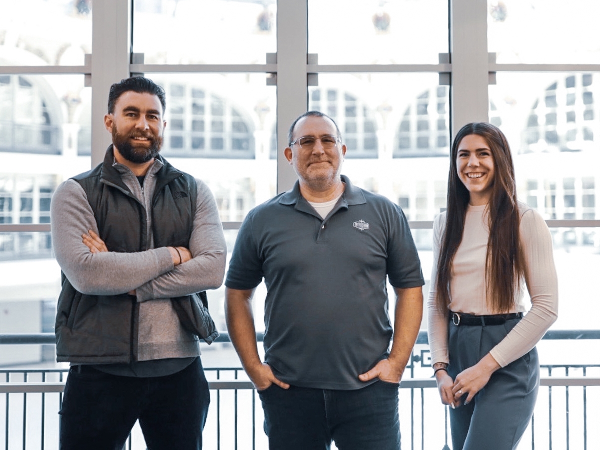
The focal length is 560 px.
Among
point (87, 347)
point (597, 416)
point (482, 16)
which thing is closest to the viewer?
point (87, 347)

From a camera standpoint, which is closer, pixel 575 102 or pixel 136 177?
pixel 136 177

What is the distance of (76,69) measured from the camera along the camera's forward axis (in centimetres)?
264

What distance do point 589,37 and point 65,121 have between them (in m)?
2.55

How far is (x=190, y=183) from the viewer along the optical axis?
2.14 meters

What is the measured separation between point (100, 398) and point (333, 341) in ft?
2.67

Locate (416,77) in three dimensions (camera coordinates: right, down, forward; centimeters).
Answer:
(56, -72, 273)

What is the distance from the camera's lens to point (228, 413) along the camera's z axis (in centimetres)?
305

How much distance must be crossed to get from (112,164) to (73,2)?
1.16 m

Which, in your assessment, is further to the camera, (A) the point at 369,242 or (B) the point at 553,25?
(B) the point at 553,25

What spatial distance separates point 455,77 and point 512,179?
78 centimetres

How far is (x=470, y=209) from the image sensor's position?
84.0 inches

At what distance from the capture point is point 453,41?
2.64 metres

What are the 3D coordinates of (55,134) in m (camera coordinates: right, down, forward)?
(-1.17, -0.43, 2.70)

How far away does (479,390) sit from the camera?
196cm

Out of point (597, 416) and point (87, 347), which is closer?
point (87, 347)

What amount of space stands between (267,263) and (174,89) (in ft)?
3.73

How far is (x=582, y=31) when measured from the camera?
8.91 ft

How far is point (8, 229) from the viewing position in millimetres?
2611

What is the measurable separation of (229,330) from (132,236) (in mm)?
520

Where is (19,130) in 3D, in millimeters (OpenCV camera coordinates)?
(-1334, -450, 2682)

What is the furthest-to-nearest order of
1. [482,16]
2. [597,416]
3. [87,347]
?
[597,416]
[482,16]
[87,347]

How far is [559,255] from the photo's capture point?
274 centimetres
